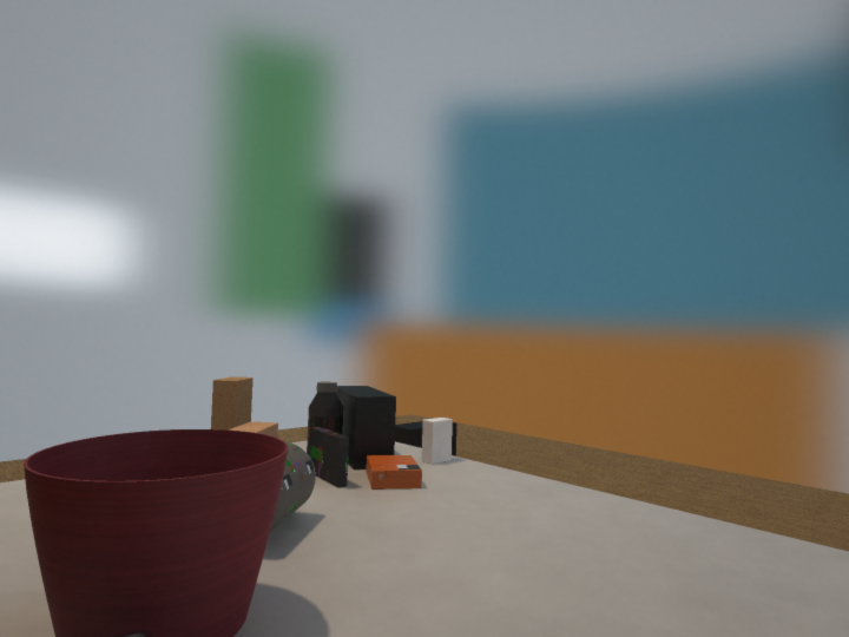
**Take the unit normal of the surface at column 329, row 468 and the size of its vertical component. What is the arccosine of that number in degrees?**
~90°

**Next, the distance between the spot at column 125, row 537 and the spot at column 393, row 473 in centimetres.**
~39.9 centimetres

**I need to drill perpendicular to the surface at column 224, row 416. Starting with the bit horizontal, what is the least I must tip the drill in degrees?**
~0°

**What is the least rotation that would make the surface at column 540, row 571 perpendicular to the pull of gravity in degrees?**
~0°

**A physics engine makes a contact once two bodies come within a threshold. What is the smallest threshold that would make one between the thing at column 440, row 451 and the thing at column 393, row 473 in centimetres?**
~5.4 centimetres

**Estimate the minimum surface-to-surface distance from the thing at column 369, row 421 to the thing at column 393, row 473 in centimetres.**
~1.6 centimetres

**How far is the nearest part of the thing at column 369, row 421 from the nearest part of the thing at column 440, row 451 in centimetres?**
~5.2 centimetres

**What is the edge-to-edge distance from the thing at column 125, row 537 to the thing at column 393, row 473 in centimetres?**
~25.6 centimetres

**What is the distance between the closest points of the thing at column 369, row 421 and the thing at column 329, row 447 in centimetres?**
~4.6 centimetres

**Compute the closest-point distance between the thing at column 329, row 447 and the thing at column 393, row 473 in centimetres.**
~2.9 centimetres

